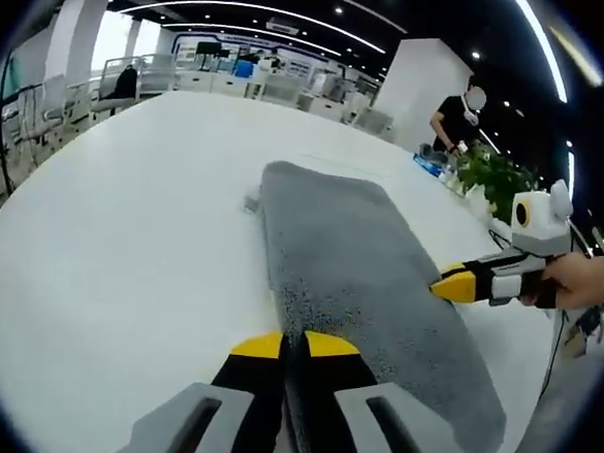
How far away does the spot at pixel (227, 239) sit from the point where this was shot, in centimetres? ~18.2 centimetres
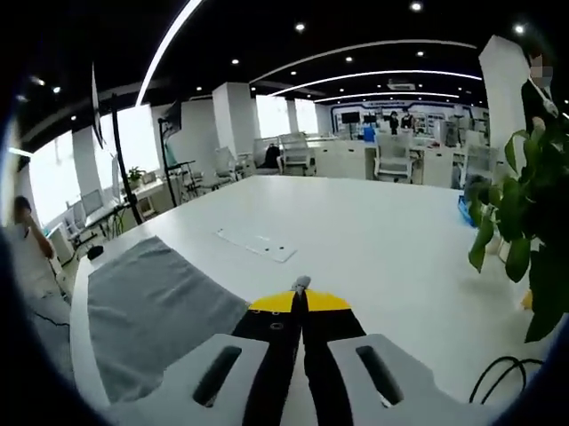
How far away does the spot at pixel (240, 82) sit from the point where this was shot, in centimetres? ~395.8 centimetres
